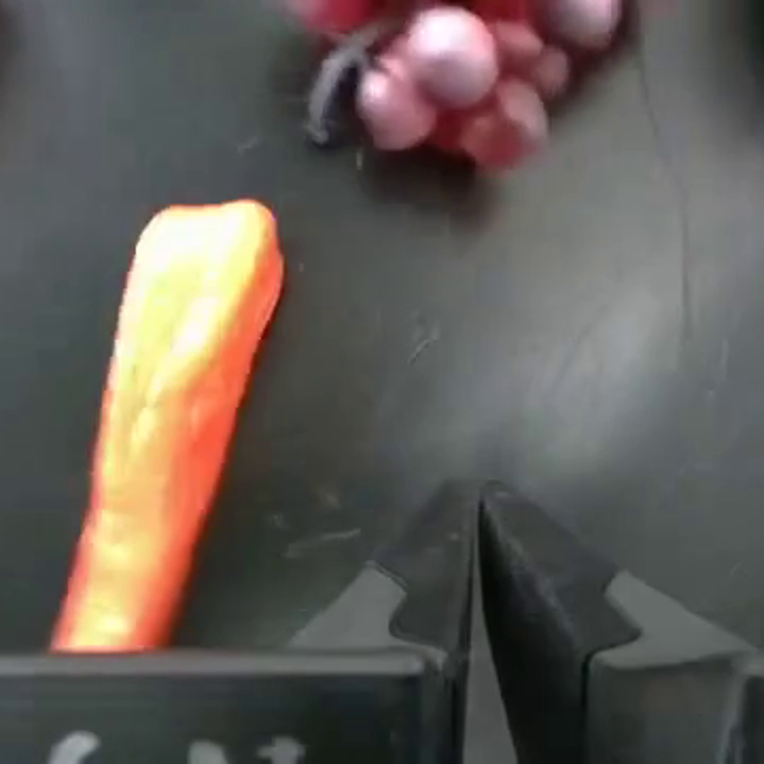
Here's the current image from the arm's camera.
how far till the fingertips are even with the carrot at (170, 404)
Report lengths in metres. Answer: The carrot at (170, 404): 0.039 m.
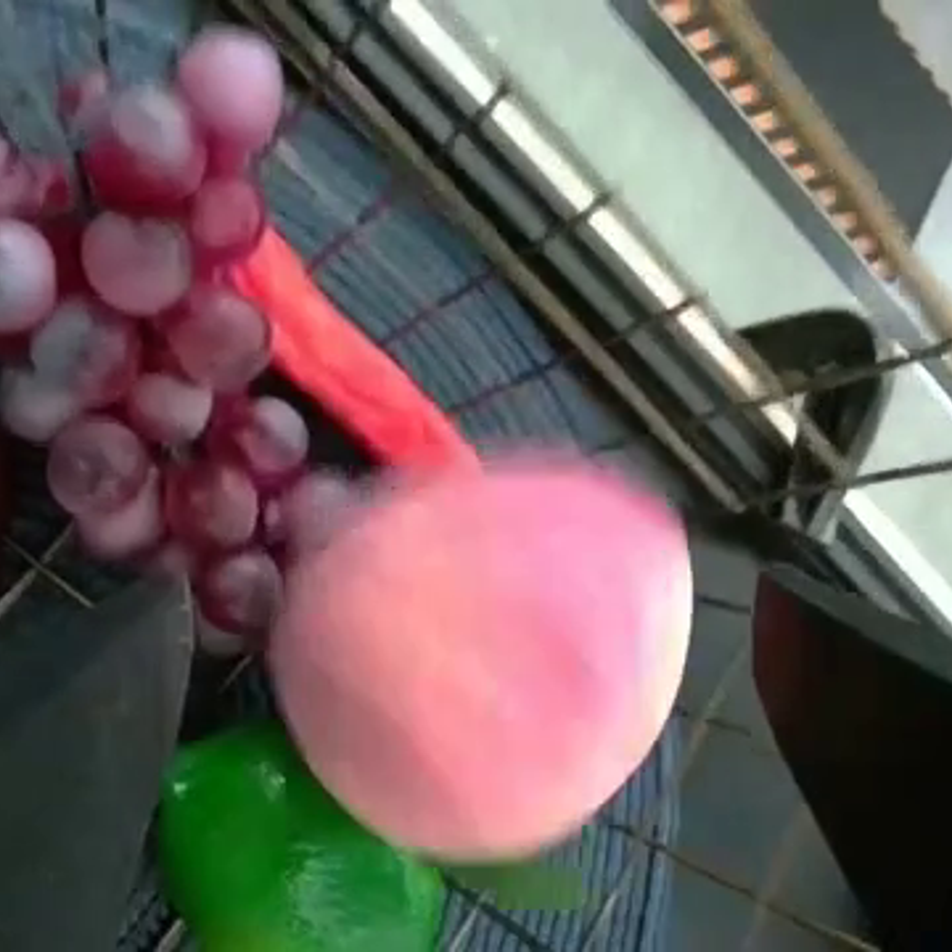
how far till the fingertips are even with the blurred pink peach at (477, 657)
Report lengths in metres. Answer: The blurred pink peach at (477, 657): 0.027 m.
